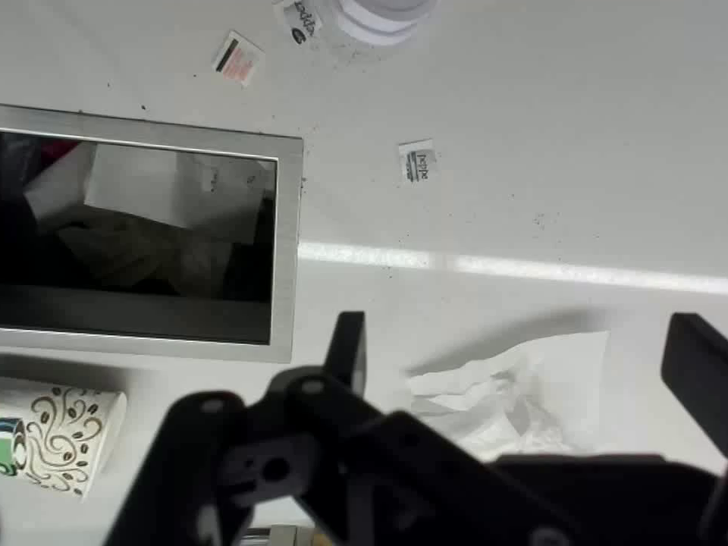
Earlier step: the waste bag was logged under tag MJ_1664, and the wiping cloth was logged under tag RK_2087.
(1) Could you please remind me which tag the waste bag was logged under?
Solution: MJ_1664
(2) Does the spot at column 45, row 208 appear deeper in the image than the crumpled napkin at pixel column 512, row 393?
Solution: Yes.
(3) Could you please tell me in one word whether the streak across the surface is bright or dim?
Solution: Bright
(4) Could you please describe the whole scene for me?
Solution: A dark gripper reaches over a white surface, with a crumpled white napkin near its jaws. On the left, a metal-framed rectangular opening holds discarded paper, and a patterned paper cup lies on its side below it. Small paper packets and dark specks are scattered across the upper part of the surface.
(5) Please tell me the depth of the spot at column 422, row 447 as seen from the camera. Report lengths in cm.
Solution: 8.9 centimetres.
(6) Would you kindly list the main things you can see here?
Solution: Napkin, paper cup, small packets, metal-framed opening, white round object, gripper
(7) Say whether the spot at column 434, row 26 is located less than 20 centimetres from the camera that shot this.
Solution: No.
